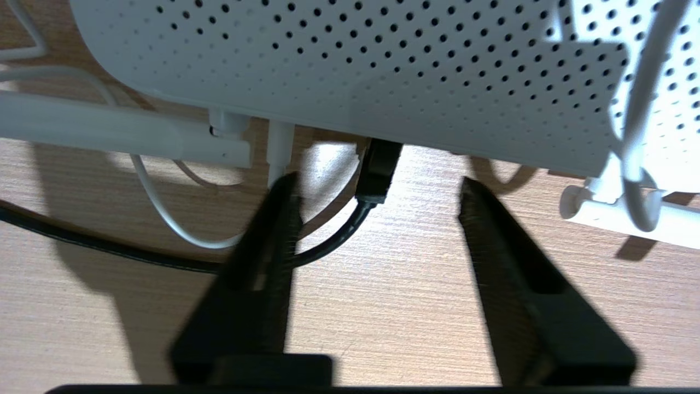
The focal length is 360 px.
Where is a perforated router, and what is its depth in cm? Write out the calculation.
Location: (487, 78)
Opposite edges: (133, 87), (629, 87)
Span in pixels = 629 - 133 = 496 px
Real span ≈ 13.2 cm
Distance = focal length × real span / span in pixels = 360 × 13.2 / 496 = 9.6 cm
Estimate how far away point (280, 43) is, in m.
0.09
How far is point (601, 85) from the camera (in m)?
0.09
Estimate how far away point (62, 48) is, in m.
0.12
